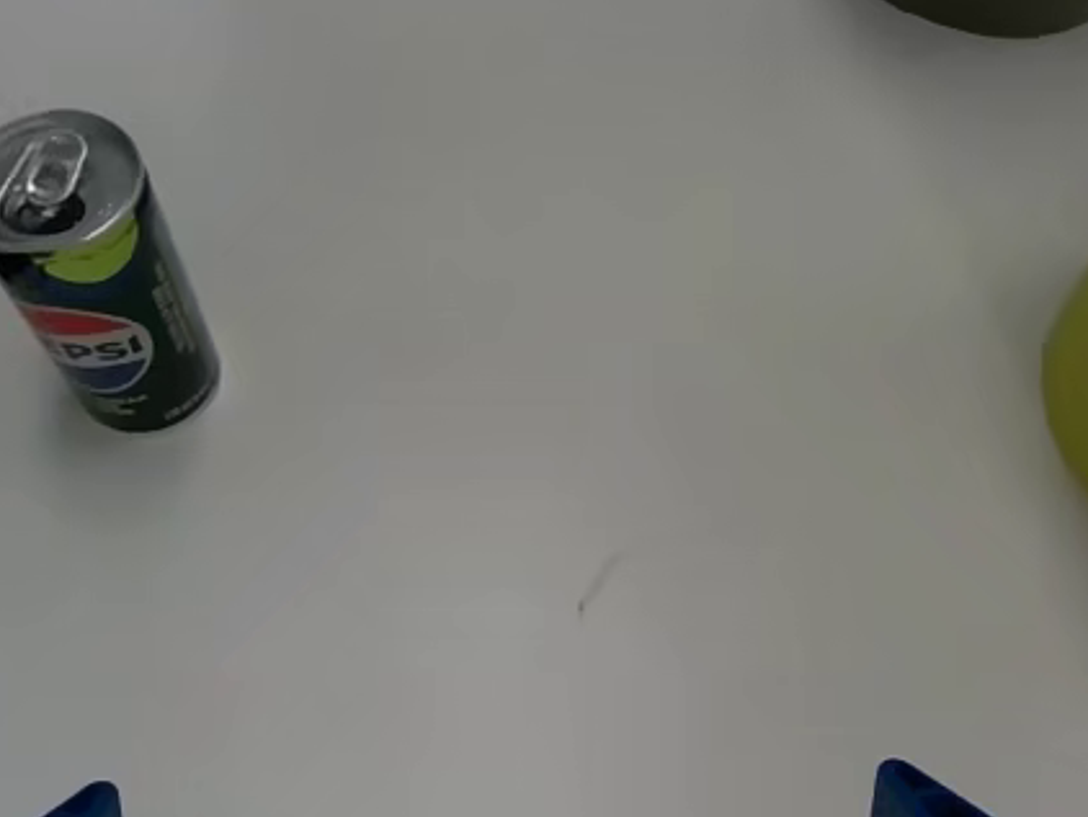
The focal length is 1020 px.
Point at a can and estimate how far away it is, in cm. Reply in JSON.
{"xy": [76, 230], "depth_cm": 27.2}
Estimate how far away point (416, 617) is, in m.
0.336
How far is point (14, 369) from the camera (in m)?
0.364
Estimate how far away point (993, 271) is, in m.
0.407
